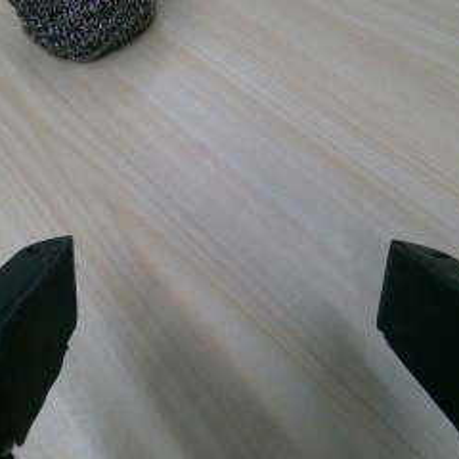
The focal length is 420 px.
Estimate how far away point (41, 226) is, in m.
0.14
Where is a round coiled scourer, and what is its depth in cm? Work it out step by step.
Pixel: (81, 29)
Edge pixels: (25, 30), (142, 30)
Size in pixels = 142 - 25 = 117 px
Physical size ≈ 4.6 cm
Distance = focal length * physical size / size in pixels = 420 * 4.6 / 117 = 16.5 cm
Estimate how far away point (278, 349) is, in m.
0.12
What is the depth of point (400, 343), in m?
0.09
